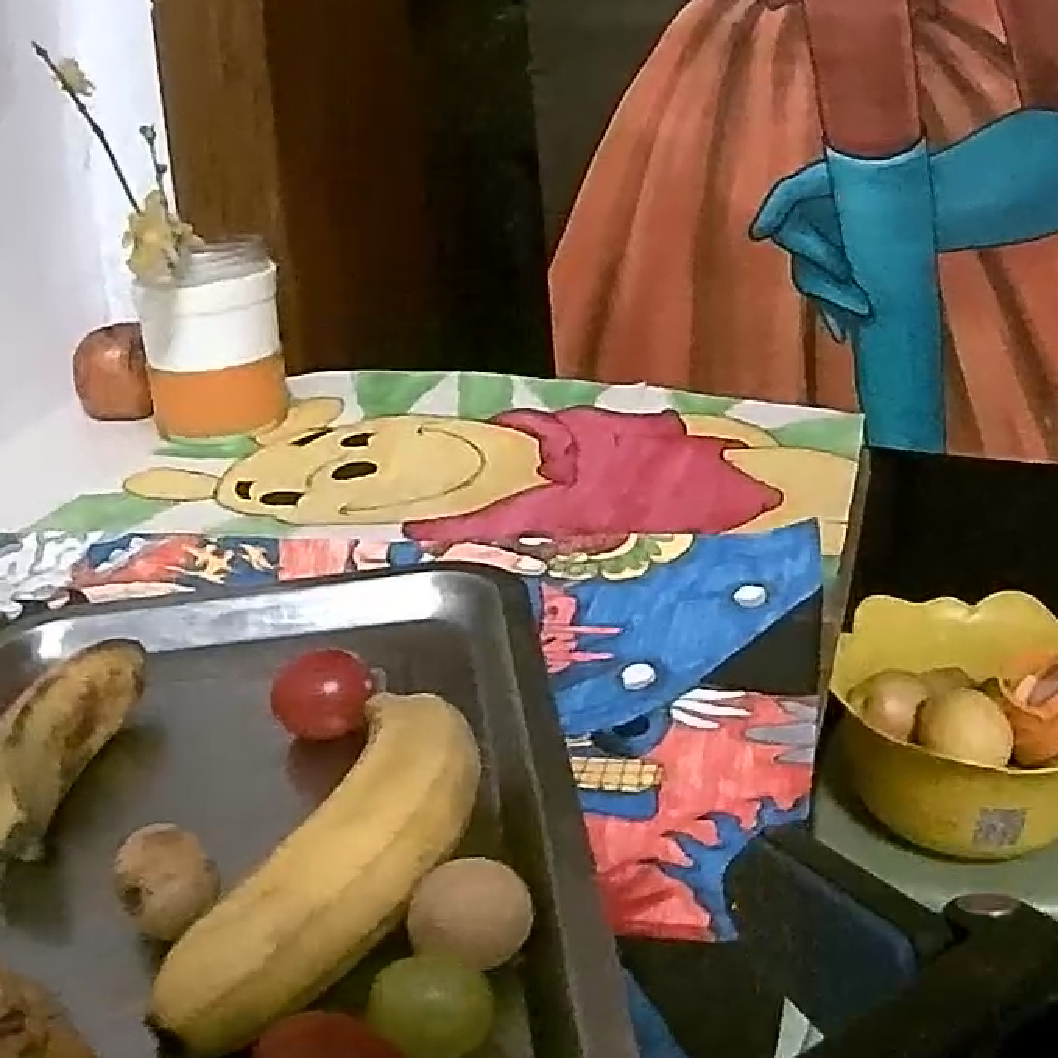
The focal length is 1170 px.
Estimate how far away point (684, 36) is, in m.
0.730
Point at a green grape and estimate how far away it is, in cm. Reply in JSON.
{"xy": [429, 1010], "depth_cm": 22.5}
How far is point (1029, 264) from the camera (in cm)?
67.9
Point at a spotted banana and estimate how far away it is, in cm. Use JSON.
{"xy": [52, 730], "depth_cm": 33.6}
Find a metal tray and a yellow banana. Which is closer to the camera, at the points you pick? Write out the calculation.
Metal tray: pixel (505, 619), depth ≈ 38.0 cm
Yellow banana: pixel (334, 870), depth ≈ 25.0 cm
Depths: 25.0 < 38.0
Closer to the camera: yellow banana
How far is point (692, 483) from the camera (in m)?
0.515
